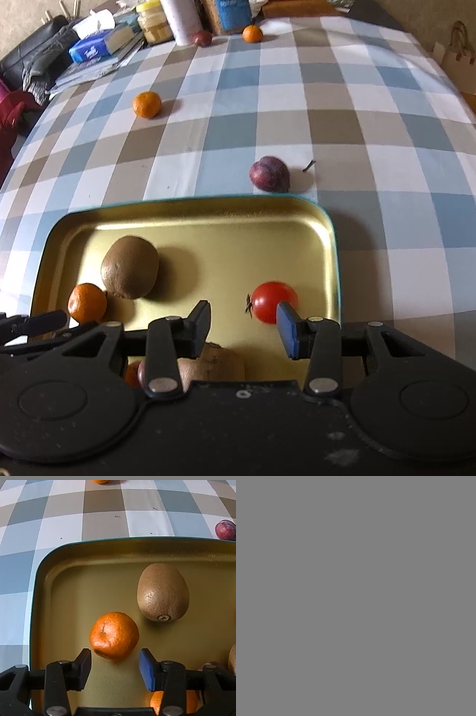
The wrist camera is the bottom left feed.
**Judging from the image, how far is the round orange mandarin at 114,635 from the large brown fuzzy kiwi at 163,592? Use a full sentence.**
Measured in 3D, the distance from the round orange mandarin at 114,635 to the large brown fuzzy kiwi at 163,592 is 0.057 m.

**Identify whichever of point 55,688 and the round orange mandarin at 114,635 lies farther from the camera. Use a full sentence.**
For point 55,688 versus the round orange mandarin at 114,635, the deeper object is the round orange mandarin at 114,635.

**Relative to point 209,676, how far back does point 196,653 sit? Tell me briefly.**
The extra depth of point 196,653 over point 209,676 is 0.107 m.

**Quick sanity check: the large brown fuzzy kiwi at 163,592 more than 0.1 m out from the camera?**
Yes.

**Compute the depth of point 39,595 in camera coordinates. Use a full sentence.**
The estimated depth of point 39,595 from the camera is 0.193 m.

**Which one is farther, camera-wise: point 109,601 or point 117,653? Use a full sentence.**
Of point 109,601 and point 117,653, the more distant from the viewpoint is point 109,601.

